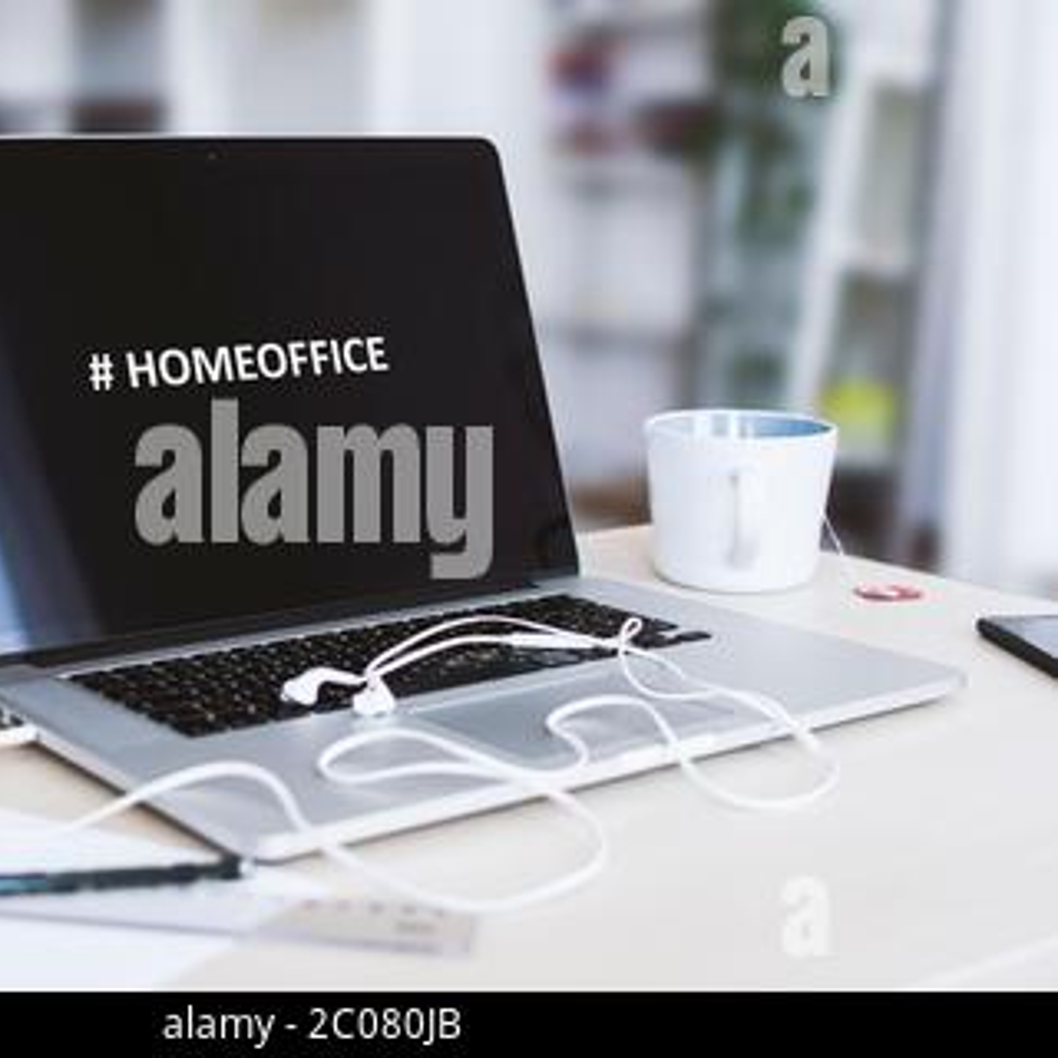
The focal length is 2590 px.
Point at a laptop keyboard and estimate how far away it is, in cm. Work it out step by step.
Location: (352, 649)
Edge pixels: (81, 682), (709, 636)
Apparent size = sqrt((709 - 81)**2 + (682 - 636)**2) = 630 px
True size ~ 24.1 cm
Depth = focal length * true size / apparent size = 2590 * 24.1 / 630 = 99.1 cm
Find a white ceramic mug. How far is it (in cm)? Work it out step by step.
Location: (738, 497)
Edge pixels: (705, 586), (768, 411)
Apparent size = sqrt((768 - 705)**2 + (586 - 411)**2) = 186 px
True size ~ 8.6 cm
Depth = focal length * true size / apparent size = 2590 * 8.6 / 186 = 119.8 cm
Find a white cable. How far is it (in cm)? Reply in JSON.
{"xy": [457, 755], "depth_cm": 90.8}
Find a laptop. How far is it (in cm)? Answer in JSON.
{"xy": [269, 467], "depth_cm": 110.7}
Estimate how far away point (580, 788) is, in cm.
91.7
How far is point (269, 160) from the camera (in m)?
1.136
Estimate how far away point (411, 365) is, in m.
1.155
